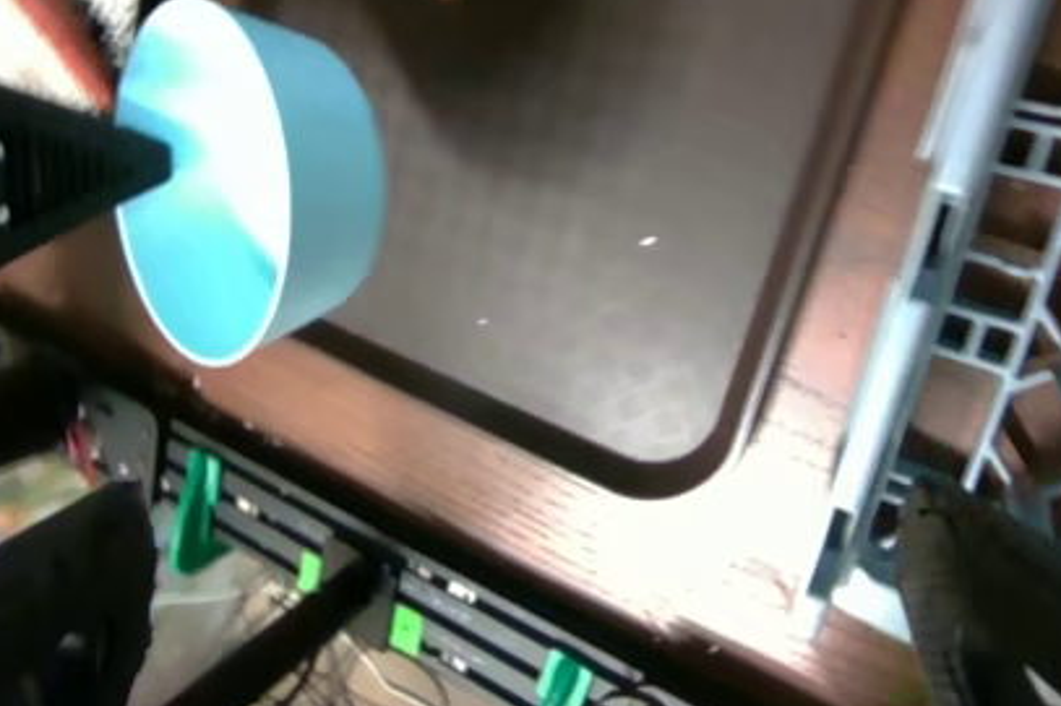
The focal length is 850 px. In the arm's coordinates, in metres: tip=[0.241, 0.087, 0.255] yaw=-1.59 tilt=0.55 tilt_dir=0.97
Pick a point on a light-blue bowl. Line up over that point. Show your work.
Light-blue bowl: at (248, 240)
Going straight down, the gripper lands at: (816, 252)
Offset right in the picture: about -0.197 m
Offset up in the picture: about 0.001 m
Picture right, in the arm's axes = (cos(yaw), sin(yaw)) = (cos(-1.59), sin(-1.59)) = (-0.019, -1.000)
Picture up, in the arm's axes = (-sin(yaw), cos(yaw)) = (1.000, -0.019)
Move = offset right * picture right + offset up * picture up = -0.197 * (-0.019, -1.000) + 0.001 * (1.000, -0.019) = (0.005, 0.197) m
New position = tip + move = (0.241, 0.087) + (0.005, 0.197) = (0.246, 0.284) m
Distance to move = sqrt(0.005^2 + 0.197^2) = 0.197 m
Already lined up (within 0.02 m)? 0.197 >= 0.02, so no
